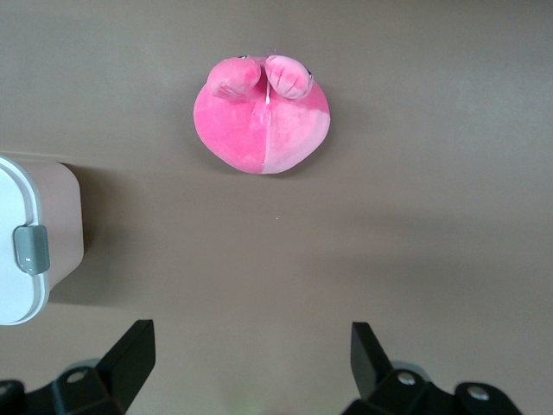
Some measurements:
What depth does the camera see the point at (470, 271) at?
0.58 meters.

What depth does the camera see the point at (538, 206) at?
0.55 meters.

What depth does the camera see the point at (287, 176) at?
0.55 meters.

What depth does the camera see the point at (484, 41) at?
0.50 meters.

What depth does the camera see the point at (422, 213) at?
0.56 meters.

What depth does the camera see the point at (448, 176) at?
0.55 meters.

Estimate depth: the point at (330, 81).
0.52 meters.

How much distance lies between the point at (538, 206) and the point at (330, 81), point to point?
0.40 meters.

